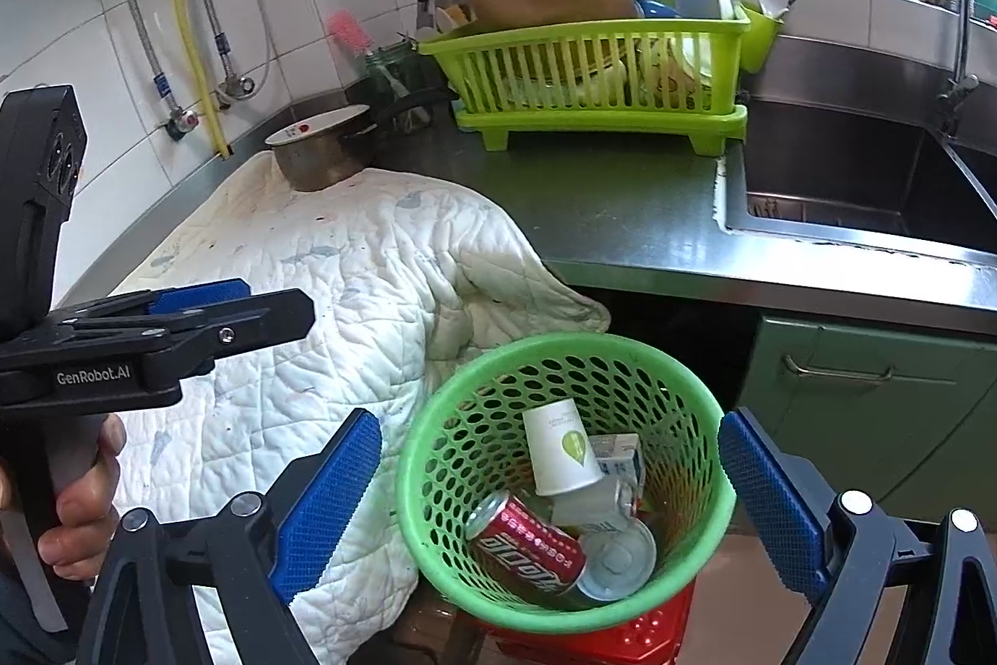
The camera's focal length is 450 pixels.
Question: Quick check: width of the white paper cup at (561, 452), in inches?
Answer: 2.2 inches or so.

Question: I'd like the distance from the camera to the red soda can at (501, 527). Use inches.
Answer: Roughly 13.9 inches.

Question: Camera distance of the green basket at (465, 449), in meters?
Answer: The camera is 0.418 meters from the green basket at (465, 449).

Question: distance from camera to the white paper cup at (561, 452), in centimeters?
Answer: It's roughly 39.2 centimeters from the lens.

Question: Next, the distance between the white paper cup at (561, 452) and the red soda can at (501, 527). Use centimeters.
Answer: Roughly 8.9 centimeters in a straight line.

